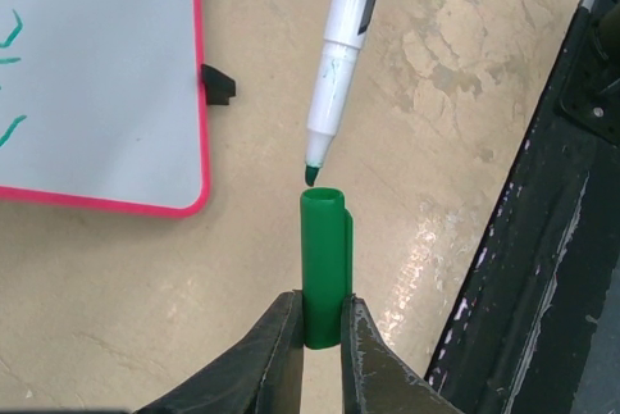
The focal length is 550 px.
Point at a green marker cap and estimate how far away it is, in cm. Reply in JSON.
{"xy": [326, 218], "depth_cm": 13.3}
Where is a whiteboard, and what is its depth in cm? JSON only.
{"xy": [1, 53], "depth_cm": 28.0}
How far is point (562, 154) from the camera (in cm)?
47.7
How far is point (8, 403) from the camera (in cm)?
31.7
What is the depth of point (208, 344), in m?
0.358
